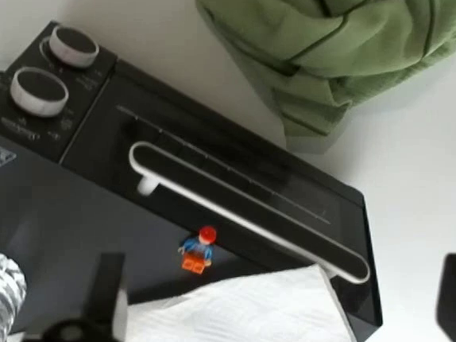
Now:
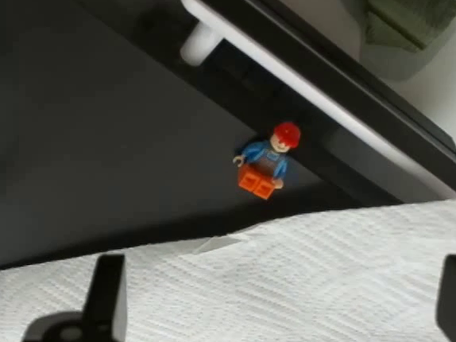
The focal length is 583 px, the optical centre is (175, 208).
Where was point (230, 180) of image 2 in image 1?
[178, 263]
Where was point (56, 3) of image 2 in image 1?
[58, 171]
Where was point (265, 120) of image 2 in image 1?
[196, 223]
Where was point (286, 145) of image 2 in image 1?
[207, 240]
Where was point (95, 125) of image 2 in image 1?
[90, 235]
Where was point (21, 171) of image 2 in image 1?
[47, 266]
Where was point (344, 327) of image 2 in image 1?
out of view
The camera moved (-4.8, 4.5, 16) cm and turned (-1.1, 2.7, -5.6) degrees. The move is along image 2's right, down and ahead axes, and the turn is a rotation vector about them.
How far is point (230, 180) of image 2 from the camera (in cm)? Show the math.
Match in image 1: (178, 263)
Lens distortion: small
With the camera's turn undone = (178, 263) rotated by (1.1, -2.7, 5.6) degrees = (146, 250)
Shift in x = 146 - 230 = -84 px
Pixels from centre = 146 - 175 = -29 px
Depth = (focal length · move right - pixels from centre · move ahead) / shift = (583 · (-4.8) - (-29) · 16) / (-84) = (-2798.4 - (-464)) / (-84) = -2334.4 / (-84) = 27.8 cm
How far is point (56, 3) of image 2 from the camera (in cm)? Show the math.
Match in image 1: (58, 171)
Lens distortion: small
With the camera's turn undone = (58, 171) rotated by (1.1, -2.7, 5.6) degrees = (34, 147)
Shift in y = 147 - 3 = 144 px
Pixels from centre = 147 - 208 = -61 px
Depth = (focal length · move down - pixels from centre · move ahead) / shift = (583 · 4.5 - (-61) · 16) / 144 = (2623.5 - (-976)) / 144 = 3599.5 / 144 = 25.0 cm
